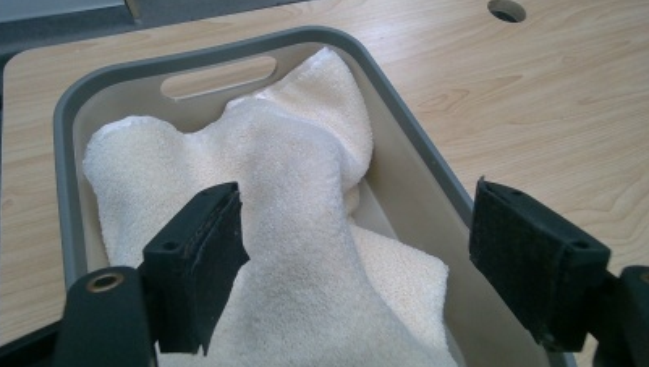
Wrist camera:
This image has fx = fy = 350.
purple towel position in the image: Not in view
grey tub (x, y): (65, 136)
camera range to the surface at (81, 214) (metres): 0.17
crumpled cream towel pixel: (287, 202)
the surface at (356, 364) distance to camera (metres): 0.12
